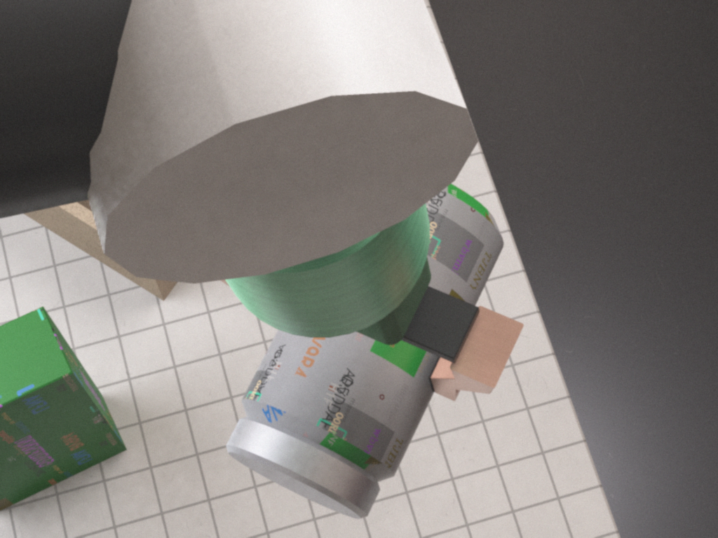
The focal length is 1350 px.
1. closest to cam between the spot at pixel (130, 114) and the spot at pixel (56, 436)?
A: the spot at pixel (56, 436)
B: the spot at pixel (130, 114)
B
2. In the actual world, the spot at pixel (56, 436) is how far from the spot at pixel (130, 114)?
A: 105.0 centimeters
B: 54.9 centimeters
B
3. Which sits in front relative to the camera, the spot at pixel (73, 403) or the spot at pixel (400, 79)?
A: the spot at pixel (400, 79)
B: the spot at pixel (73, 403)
A
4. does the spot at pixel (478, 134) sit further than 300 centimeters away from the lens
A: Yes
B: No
B
